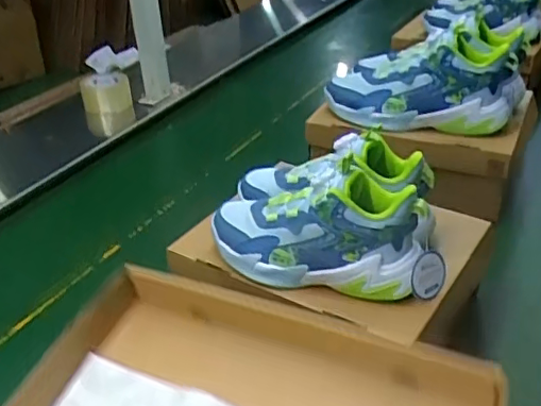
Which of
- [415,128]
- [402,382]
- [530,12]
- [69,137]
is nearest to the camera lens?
[402,382]

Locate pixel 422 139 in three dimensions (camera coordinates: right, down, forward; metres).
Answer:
(0.234, -0.097, 0.943)

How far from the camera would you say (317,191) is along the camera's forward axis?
607 mm

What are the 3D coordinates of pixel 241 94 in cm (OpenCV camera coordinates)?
(-6.1, -23.1, 130.4)

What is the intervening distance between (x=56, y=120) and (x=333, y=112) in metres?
0.806

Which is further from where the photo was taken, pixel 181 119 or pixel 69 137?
pixel 69 137

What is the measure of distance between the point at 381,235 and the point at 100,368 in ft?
0.919

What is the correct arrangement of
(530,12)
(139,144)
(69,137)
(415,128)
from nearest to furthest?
(415,128) → (139,144) → (530,12) → (69,137)

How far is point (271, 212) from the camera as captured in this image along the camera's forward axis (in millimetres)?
651

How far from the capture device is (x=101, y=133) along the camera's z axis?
4.482ft

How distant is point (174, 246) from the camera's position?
72.1 centimetres

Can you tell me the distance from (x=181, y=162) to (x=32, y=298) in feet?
1.372

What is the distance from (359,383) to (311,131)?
60.4cm

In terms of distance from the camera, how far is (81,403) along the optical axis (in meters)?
0.484

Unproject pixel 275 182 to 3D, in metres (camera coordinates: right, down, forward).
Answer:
(0.006, -0.025, 0.739)

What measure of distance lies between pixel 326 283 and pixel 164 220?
0.491 metres

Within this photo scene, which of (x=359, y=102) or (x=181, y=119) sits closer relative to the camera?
(x=359, y=102)

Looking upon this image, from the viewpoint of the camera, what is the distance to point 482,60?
36.69 inches

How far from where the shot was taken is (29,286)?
103.9 cm

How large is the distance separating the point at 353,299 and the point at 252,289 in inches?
4.35

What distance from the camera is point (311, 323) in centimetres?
46.9

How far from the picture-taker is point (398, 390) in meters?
0.454

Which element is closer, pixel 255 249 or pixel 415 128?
pixel 255 249
